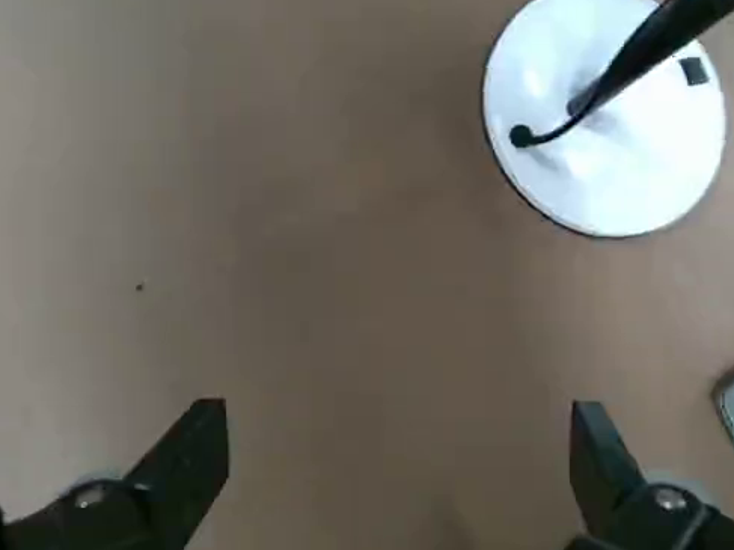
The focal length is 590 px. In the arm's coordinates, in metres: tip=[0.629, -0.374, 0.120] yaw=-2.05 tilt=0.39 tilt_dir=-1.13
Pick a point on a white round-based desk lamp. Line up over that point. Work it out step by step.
White round-based desk lamp: pixel (608, 131)
Spot straight below the gripper: (358, 375)
Gap right in the picture ~ 0.130 m
Gap up in the picture ~ 0.125 m
Picture right, in the arm's axes = (cos(yaw), sin(yaw)) = (cos(-2.05), sin(-2.05)) = (-0.461, -0.887)
Picture up, in the arm's axes = (-sin(yaw), cos(yaw)) = (0.887, -0.461)
Move = gap right * picture right + gap up * picture up = 0.130 * (-0.461, -0.887) + 0.125 * (0.887, -0.461) = (0.051, -0.173) m
Goal = tip + move = (0.629, -0.374) + (0.051, -0.173) = (0.680, -0.547) m
Distance to move = sqrt(0.051**2 + (-0.173)**2) = 0.180 m
Lined up before moving (within 0.02 m)? 0.180 >= 0.02, so no
